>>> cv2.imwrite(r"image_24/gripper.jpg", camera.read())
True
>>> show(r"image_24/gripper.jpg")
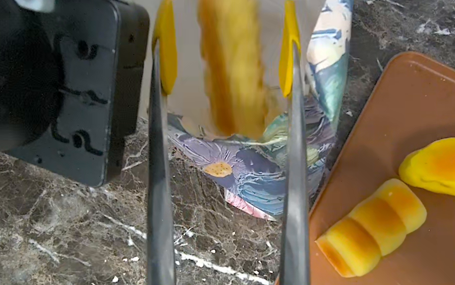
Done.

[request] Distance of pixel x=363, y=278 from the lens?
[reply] 14.1 in
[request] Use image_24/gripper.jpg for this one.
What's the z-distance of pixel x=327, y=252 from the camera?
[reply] 13.8 in
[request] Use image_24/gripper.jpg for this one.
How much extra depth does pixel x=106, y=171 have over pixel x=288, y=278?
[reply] 1.8 in
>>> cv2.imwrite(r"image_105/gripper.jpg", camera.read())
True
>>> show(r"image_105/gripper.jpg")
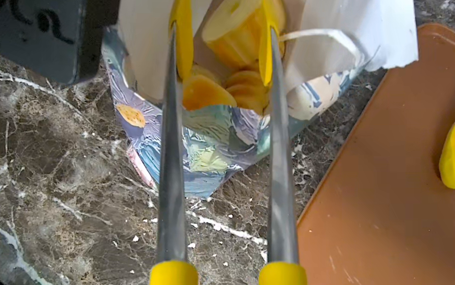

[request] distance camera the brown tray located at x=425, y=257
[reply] 14.6 in
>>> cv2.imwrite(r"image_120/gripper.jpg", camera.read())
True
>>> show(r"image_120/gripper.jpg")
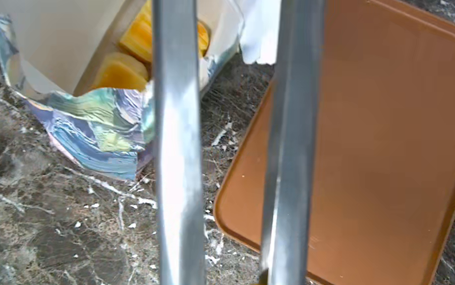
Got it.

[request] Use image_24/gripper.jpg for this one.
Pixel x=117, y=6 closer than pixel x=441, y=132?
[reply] yes
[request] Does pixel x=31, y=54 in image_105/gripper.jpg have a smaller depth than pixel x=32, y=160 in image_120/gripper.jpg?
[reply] yes
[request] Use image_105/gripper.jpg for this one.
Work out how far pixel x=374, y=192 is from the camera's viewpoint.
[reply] 15.6 in
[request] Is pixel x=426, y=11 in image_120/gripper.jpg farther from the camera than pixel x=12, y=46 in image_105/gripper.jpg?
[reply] yes
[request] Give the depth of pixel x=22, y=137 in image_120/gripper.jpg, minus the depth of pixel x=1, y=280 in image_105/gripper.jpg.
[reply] 2.6 in
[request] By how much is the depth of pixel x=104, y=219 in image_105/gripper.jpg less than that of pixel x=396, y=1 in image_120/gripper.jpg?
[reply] 3.8 in
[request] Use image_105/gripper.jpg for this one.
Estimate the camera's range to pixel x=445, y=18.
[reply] 18.7 in
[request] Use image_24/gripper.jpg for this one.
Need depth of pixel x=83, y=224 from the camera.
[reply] 15.4 in
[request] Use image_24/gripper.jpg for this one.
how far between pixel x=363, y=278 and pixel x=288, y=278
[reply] 12.6 in
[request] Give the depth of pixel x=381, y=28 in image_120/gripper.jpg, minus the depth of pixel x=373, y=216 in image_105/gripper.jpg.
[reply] 4.1 in
